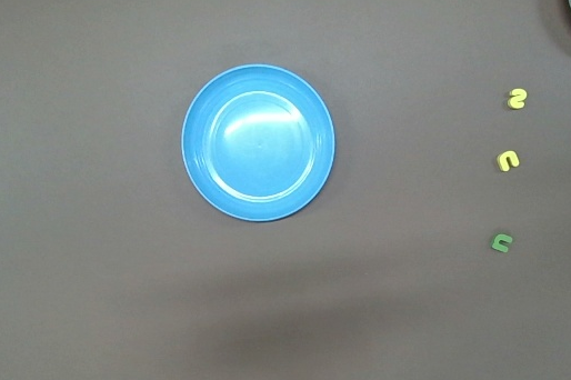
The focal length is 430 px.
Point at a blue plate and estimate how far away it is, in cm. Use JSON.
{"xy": [259, 132], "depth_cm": 56.8}
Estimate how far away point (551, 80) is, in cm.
56.0
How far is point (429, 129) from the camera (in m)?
0.572
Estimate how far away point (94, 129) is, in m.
0.572
